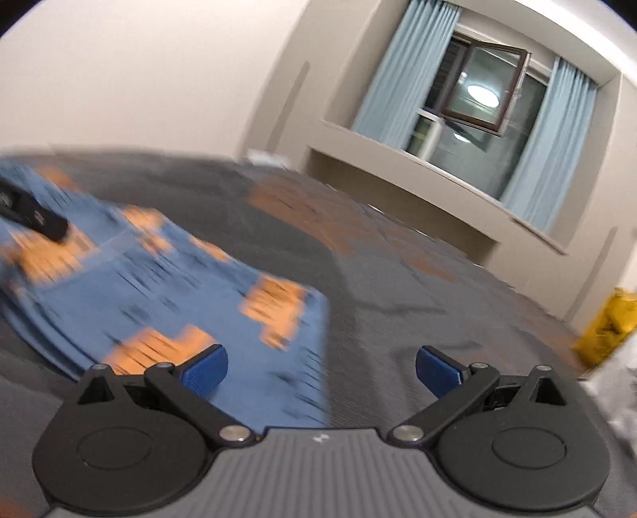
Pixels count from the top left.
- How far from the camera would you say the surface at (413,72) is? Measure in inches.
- ~71.3 inches
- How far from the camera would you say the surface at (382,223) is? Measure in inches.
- ~38.6 inches
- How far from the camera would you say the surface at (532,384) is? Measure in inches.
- ~2.7 inches
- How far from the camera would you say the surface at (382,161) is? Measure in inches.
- ~66.0 inches
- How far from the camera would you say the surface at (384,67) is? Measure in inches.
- ~73.8 inches
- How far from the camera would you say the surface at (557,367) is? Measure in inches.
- ~18.4 inches
